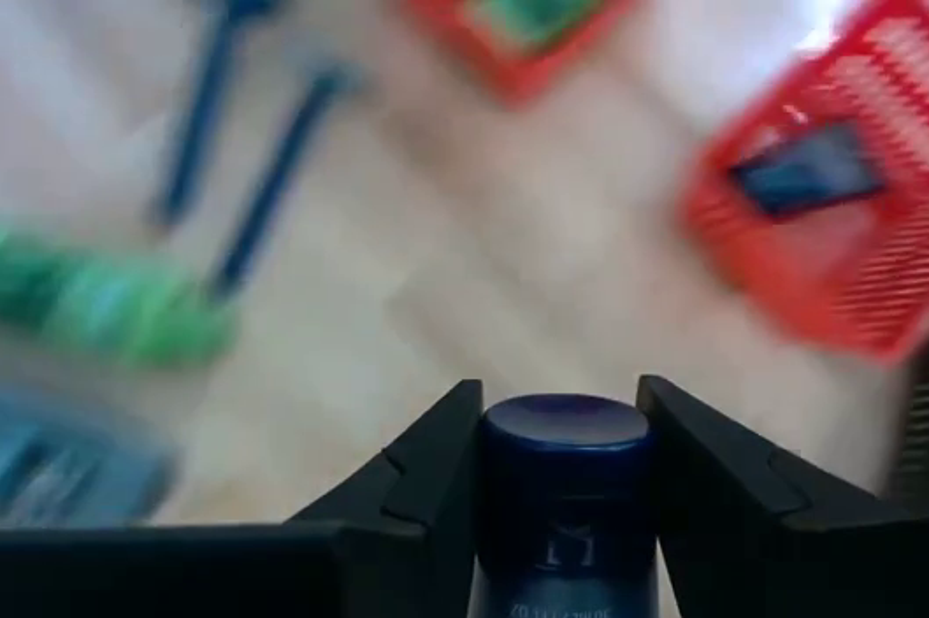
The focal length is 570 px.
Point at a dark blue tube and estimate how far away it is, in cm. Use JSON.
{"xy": [564, 525], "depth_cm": 7.8}
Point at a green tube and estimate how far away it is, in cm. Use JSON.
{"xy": [104, 304], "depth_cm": 20.8}
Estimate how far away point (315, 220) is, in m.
0.252
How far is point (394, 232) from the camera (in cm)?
25.6
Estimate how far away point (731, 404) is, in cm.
26.7
